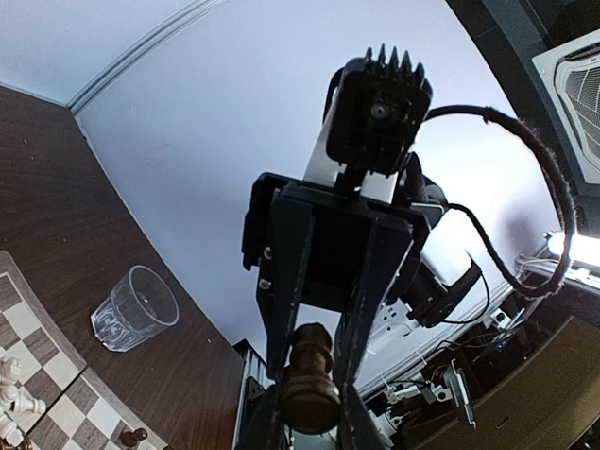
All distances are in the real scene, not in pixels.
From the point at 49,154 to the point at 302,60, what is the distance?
55.0 centimetres

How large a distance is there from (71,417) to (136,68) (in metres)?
0.72

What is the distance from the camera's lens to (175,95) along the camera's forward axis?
64.4 cm

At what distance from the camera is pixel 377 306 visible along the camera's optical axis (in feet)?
0.41

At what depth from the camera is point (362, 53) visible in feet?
2.17

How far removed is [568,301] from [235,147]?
3692 millimetres

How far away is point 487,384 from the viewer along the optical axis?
2.64m

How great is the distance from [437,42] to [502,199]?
17.30 inches

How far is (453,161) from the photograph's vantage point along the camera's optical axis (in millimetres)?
693

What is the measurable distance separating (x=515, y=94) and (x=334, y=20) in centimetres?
203.6

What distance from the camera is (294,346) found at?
108 millimetres

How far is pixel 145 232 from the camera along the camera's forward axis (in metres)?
0.64

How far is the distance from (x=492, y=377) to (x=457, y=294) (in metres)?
3.27

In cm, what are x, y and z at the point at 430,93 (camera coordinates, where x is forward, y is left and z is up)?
(11.0, -5.1, 5.2)

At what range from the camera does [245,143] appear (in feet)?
2.18

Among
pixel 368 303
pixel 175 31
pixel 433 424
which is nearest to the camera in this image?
pixel 368 303

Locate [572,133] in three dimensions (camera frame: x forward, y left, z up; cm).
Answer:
(158.9, -188.0, 65.3)

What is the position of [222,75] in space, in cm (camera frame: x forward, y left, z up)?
(64.7, 17.4, 33.5)

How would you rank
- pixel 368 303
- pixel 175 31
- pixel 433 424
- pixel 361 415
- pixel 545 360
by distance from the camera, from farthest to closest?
pixel 433 424 > pixel 545 360 > pixel 175 31 > pixel 368 303 > pixel 361 415

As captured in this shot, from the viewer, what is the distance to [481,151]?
0.70 meters

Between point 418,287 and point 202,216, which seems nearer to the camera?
point 418,287

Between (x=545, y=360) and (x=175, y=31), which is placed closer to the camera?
(x=175, y=31)

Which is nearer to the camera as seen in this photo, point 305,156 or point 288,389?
point 288,389
